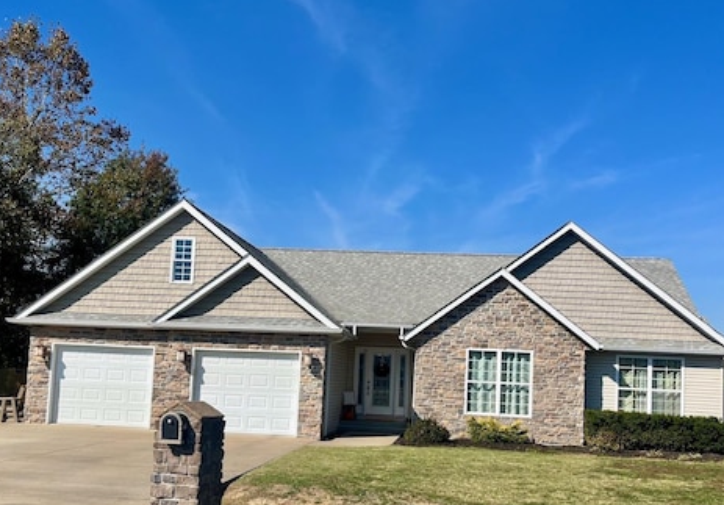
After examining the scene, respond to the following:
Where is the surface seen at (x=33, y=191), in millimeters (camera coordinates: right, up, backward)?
(-13161, 2436, -31743)

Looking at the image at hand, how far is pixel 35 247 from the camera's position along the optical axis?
30.7m

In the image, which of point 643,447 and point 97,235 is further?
point 97,235

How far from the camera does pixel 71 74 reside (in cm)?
3635

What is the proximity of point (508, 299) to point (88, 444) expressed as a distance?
1088 cm

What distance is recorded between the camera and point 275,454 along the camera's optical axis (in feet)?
53.6

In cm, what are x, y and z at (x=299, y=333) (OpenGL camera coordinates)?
(-161, -210, -2033)

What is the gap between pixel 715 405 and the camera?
20.8 metres

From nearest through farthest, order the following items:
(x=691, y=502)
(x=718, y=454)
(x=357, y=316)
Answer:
(x=691, y=502) → (x=718, y=454) → (x=357, y=316)

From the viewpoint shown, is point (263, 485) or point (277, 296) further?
point (277, 296)

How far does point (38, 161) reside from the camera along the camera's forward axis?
3296 cm

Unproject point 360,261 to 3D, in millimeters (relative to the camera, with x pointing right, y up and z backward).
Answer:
(-54, -340, -27999)

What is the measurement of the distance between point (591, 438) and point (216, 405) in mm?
9686

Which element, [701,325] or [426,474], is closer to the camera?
[426,474]

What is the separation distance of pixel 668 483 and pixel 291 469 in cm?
670

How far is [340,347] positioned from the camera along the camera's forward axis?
22783 mm

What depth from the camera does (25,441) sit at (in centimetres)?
1718

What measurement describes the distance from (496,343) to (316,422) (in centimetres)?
512

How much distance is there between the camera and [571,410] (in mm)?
20212

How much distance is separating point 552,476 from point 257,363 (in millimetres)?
8974

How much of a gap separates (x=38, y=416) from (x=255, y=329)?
6.56 metres

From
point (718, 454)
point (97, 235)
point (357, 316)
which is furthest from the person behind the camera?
point (97, 235)

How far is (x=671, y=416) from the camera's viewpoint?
19.6 m
